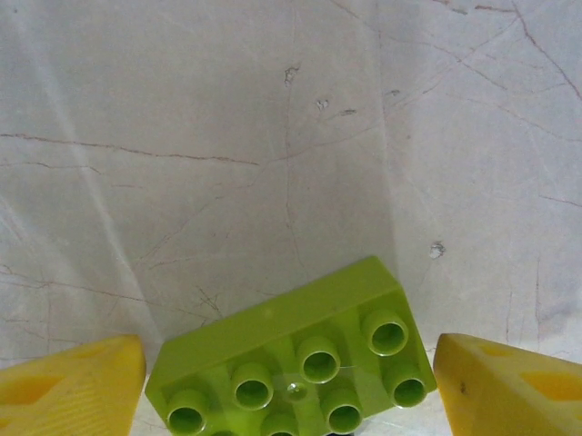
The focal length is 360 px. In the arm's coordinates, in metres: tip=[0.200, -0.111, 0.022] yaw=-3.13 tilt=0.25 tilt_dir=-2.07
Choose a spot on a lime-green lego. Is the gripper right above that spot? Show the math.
Lime-green lego: pixel (328, 354)
Going straight down, the gripper lands at: (288, 354)
Gap right in the image ≈ 0.007 m
Gap up in the image ≈ 0.006 m
Image right, in the arm's axes = (cos(yaw), sin(yaw)) = (cos(-3.13), sin(-3.13)) = (-1.000, -0.012)
Image up, in the arm's axes = (-sin(yaw), cos(yaw)) = (0.012, -1.000)
Move = gap right × image right + gap up × image up = 0.007 × (-1.000, -0.012) + 0.006 × (0.012, -1.000) = (-0.007, -0.006) m
Goal = tip + move = (0.200, -0.111) + (-0.007, -0.006) = (0.193, -0.117) m
Distance to move = √((-0.007)² + (-0.006)²) = 0.009 m
Lined up (within 0.02 m)? 0.009 < 0.02, so yes
